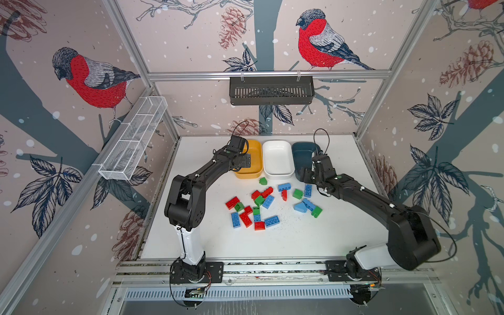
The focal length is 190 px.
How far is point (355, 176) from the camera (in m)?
1.042
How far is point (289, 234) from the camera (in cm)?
84.9
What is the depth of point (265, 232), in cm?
84.9
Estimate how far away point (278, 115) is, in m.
1.175
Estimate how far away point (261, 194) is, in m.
0.937
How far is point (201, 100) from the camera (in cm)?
108.9
